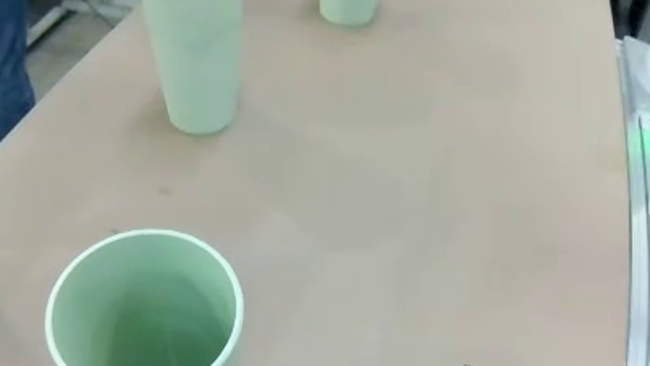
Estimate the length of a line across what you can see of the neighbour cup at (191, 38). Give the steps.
Actual size ≈ 7.6 cm
Opposite edges: (151, 38), (240, 38)
Apparent size = 240 − 151 = 89 px
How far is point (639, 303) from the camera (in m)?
0.582
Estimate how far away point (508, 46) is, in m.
0.648
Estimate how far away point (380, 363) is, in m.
0.405
